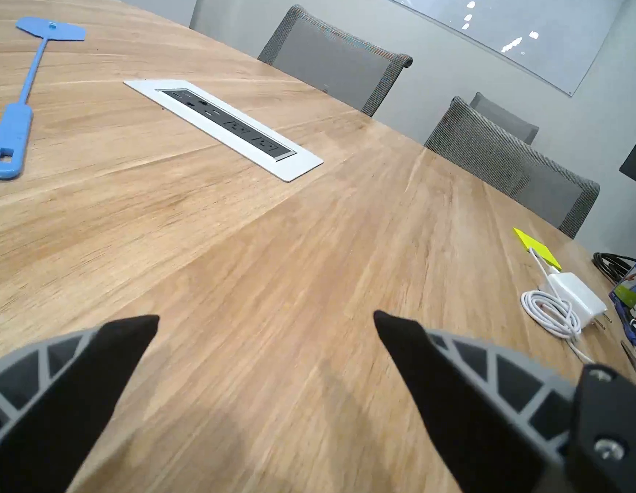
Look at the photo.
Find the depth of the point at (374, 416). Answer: Looks like 186 millimetres.
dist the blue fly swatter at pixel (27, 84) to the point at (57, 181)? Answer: 167 millimetres
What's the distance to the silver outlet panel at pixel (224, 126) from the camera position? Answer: Roughly 405 millimetres.
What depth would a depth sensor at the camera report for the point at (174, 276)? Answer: The depth is 194 millimetres.
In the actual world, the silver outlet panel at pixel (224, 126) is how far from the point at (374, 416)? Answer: Roughly 348 millimetres in a straight line.
